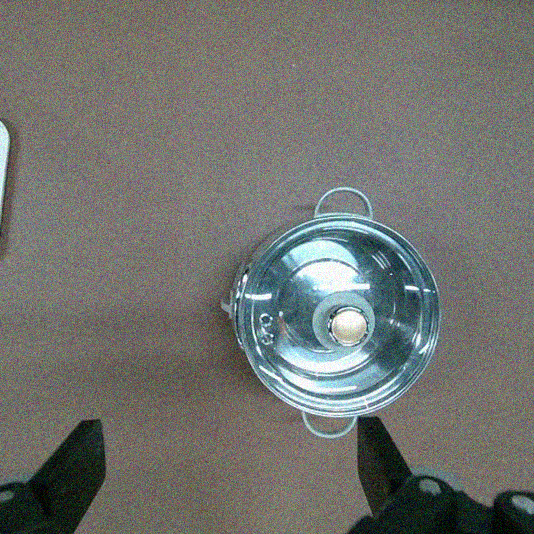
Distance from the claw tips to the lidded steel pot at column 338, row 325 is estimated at 32 cm.
